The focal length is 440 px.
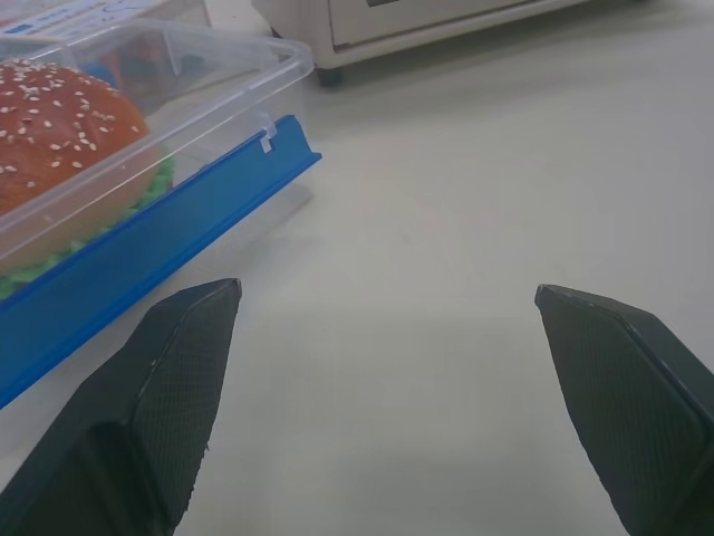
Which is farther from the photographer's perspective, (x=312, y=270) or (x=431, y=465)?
(x=312, y=270)

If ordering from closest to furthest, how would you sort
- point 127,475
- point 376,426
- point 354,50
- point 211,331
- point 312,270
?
1. point 127,475
2. point 211,331
3. point 376,426
4. point 312,270
5. point 354,50

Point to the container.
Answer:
[102,168]

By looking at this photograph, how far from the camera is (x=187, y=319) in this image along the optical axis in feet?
0.24

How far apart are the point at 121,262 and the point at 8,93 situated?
0.247 ft

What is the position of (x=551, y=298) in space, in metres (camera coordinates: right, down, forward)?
(0.042, 0.006, 0.095)

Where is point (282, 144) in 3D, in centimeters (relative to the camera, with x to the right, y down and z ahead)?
(-3.0, -5.1, 17.9)

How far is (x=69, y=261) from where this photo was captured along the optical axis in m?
0.13

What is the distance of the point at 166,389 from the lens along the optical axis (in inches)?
2.54

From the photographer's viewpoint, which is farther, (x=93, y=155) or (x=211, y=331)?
(x=93, y=155)

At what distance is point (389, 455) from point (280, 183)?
0.372 feet

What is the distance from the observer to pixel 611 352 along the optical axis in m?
0.07

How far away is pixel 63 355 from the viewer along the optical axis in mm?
134

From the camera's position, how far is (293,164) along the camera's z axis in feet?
0.61

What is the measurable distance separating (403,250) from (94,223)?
0.11 meters

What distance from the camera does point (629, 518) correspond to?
0.07 meters

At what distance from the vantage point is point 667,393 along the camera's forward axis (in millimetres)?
61
